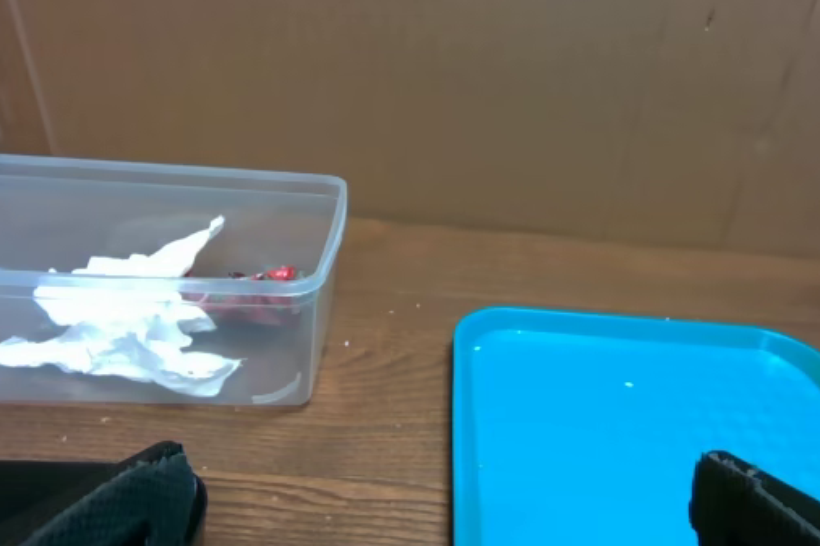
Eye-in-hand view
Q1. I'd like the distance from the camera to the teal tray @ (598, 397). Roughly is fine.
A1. 37 cm

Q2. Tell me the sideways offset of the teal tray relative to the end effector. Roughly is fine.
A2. right 11 cm

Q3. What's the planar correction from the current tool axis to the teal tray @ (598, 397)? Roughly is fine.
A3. right 11 cm, down 16 cm

